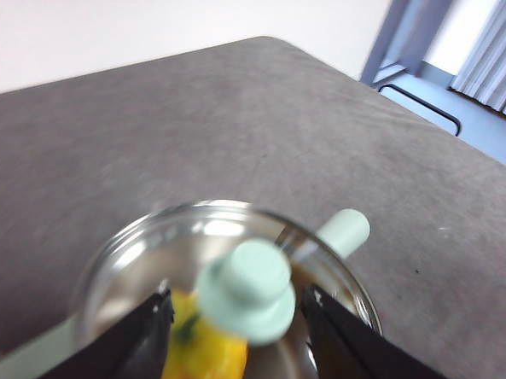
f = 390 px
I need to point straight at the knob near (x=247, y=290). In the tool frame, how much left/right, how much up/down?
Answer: 0.2 cm to the right and 2.3 cm down
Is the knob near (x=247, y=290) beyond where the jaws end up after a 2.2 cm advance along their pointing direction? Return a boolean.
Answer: true
